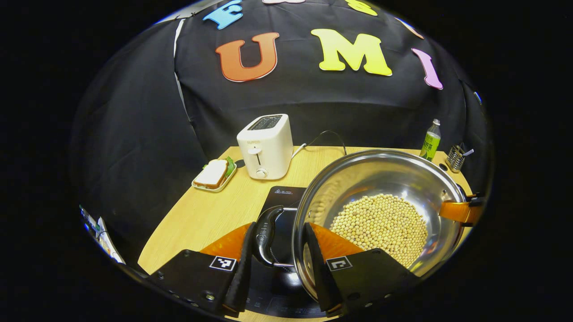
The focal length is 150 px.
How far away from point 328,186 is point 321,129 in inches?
18.69

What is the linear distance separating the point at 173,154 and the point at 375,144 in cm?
97.4

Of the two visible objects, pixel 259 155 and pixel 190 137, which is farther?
pixel 190 137

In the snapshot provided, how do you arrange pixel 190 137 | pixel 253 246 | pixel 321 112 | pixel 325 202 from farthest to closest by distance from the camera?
pixel 190 137
pixel 321 112
pixel 325 202
pixel 253 246

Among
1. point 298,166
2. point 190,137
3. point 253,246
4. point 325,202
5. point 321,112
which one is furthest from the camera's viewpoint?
point 190,137

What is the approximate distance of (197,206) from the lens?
0.332 meters

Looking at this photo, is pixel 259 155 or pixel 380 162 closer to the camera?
pixel 380 162

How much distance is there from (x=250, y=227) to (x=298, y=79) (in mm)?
580

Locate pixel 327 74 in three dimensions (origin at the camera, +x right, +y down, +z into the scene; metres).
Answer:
(0.169, -0.397, 0.449)

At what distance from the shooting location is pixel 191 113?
1.916 ft

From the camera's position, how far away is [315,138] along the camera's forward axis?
24.11 inches

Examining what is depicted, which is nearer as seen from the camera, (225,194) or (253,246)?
(253,246)

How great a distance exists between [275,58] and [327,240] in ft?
2.126

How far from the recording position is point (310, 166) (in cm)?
45.0

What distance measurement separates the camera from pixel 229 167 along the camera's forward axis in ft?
1.466

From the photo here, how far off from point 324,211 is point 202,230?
28.7 cm

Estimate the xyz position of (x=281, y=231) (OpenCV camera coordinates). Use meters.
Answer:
(-0.006, 0.132, 0.216)

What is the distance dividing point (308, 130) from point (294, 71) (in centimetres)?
29.6

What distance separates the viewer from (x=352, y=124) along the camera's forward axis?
21.58 inches

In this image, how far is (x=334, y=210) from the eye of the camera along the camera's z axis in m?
0.185

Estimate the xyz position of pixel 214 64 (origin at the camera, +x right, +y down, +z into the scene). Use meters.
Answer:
(-0.328, -0.521, 0.448)

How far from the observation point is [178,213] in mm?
307

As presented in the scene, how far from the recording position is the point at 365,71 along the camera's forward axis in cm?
40.2
